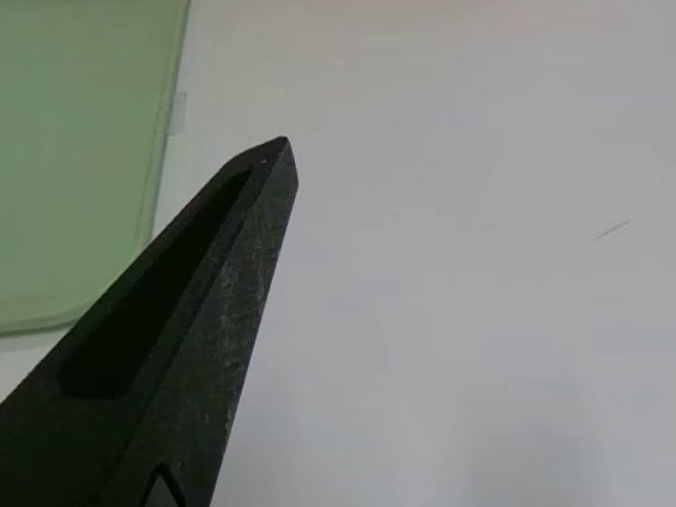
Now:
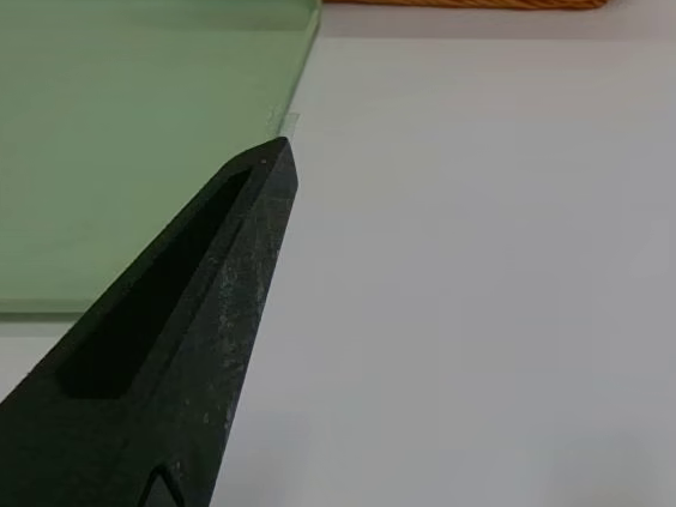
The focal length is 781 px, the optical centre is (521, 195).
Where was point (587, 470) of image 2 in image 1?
[476, 414]
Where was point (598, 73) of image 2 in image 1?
[471, 17]
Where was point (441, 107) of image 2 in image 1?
[324, 70]
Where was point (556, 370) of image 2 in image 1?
[447, 329]
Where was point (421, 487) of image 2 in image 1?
[342, 447]
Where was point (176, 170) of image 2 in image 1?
[77, 168]
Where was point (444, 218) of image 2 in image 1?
[337, 192]
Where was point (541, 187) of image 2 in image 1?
[423, 150]
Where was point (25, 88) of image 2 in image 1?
out of view
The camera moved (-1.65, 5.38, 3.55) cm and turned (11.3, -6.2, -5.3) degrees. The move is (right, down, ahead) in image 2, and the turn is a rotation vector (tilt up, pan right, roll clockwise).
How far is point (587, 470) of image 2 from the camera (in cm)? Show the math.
Match in image 1: (476, 414)
Lens distortion: small
Corrected for the turn = (476, 414) rotated by (-11.3, 6.2, 5.3) degrees = (531, 590)
Shift in y = 590 − 470 = 120 px
Pixels from centre = 590 − 195 = 395 px
Depth = (focal length × move down − pixels from centre × move ahead) ÷ shift = (781 × 5.38 − 395 × 3.55) ÷ 120 = (4201.78 − 1402.25) ÷ 120 = 2799.53 ÷ 120 = 23.3 cm
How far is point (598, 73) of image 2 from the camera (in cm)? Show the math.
Match in image 1: (471, 17)
Lens distortion: small
Corrected for the turn = (471, 17) rotated by (-11.3, 6.2, 5.3) degrees = (565, 174)
Shift in y = 174 − 73 = 101 px
Pixels from centre = 174 − 195 = -21 px
Depth = (focal length × move down − pixels from centre × move ahead) ÷ shift = (781 × 5.38 − (-21) × 3.55) ÷ 101 = (4201.78 − (-74.55)) ÷ 101 = 4276.33 ÷ 101 = 42.3 cm
